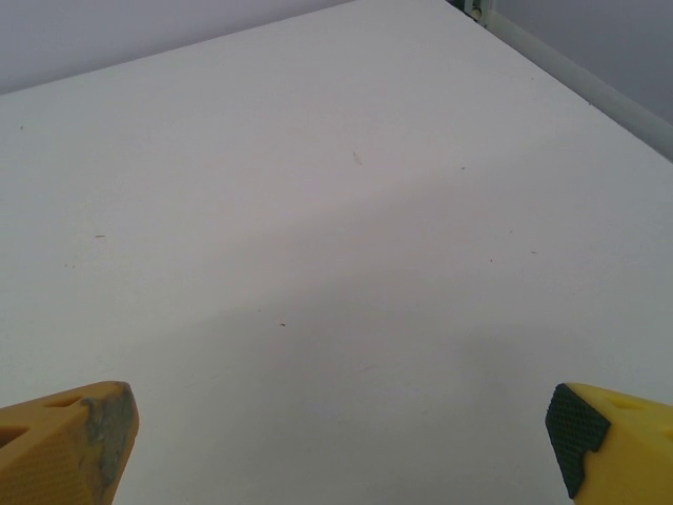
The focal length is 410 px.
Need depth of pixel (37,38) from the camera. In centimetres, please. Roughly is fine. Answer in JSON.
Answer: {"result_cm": 36}
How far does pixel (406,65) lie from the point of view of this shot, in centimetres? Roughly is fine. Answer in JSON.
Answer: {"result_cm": 31}
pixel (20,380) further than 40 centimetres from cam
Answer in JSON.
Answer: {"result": false}
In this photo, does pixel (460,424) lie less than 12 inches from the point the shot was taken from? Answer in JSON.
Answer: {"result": true}
